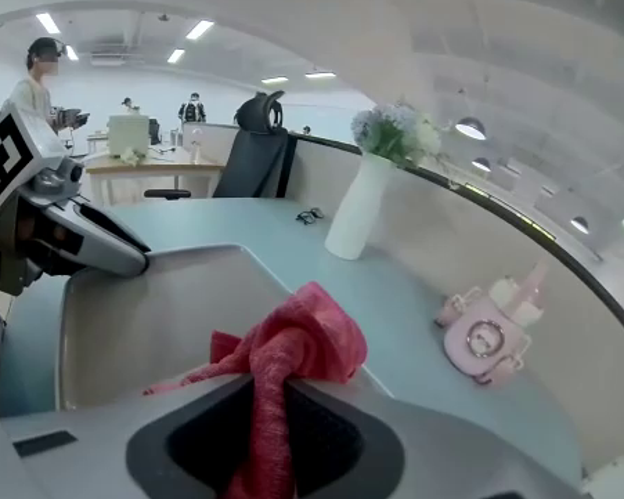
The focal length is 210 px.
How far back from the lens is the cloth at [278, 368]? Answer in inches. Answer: around 3.6 inches
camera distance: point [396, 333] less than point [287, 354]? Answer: no
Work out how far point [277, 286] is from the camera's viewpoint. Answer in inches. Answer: around 8.0 inches
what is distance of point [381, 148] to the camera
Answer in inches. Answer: around 15.3 inches
